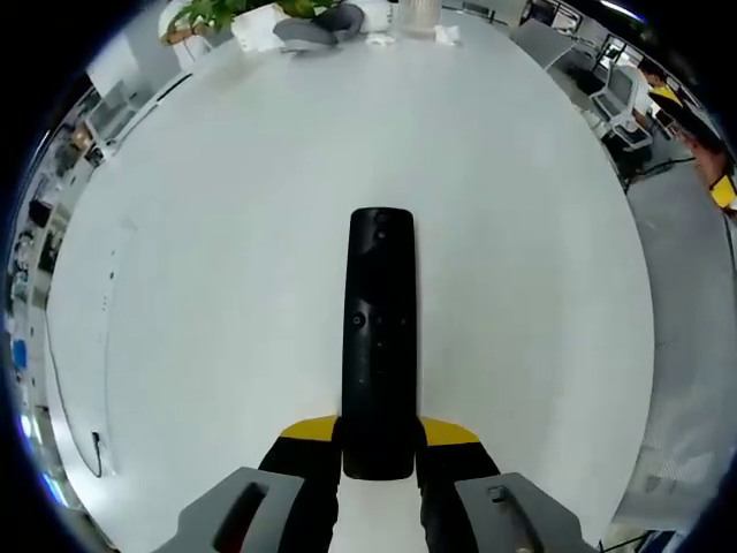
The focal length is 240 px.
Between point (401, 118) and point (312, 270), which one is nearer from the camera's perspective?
point (312, 270)

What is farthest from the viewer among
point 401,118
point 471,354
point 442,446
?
point 401,118

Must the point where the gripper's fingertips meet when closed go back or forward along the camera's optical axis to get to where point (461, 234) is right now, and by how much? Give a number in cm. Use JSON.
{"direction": "forward", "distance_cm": 2.3}

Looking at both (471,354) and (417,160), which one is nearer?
(471,354)

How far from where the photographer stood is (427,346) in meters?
0.131

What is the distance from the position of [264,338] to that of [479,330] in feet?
0.416

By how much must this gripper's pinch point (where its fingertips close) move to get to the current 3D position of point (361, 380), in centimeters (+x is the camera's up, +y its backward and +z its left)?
(1.3, 1.7, 0.7)

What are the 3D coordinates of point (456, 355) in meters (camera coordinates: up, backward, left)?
(-0.032, -0.130, -0.042)

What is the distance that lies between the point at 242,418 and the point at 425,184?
0.196 metres

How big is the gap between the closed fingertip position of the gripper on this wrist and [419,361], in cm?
2.9

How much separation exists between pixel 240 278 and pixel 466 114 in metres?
0.249

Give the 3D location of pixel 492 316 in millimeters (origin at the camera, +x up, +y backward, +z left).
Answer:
(-11, -136, -67)

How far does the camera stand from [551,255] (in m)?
0.147

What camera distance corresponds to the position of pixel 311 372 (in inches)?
5.00

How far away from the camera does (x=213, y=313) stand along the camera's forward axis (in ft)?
0.436

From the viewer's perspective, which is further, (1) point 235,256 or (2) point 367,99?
(2) point 367,99

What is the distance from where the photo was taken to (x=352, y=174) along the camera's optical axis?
0.516 ft

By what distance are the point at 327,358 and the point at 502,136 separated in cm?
24.4

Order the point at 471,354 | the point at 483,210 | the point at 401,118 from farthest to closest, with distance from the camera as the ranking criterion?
the point at 401,118
the point at 483,210
the point at 471,354

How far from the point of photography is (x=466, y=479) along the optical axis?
0.054 meters

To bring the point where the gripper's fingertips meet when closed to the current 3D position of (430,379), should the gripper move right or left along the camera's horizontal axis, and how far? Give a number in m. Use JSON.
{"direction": "right", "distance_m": 0.029}

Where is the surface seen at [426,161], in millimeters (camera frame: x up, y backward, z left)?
(103, -162, -34)

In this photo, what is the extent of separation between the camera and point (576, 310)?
0.137 m

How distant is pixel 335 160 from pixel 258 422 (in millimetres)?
187

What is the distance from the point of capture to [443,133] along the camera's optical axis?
0.561 feet

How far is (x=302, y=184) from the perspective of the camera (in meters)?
0.155

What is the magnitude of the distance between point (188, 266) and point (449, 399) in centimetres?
20.2
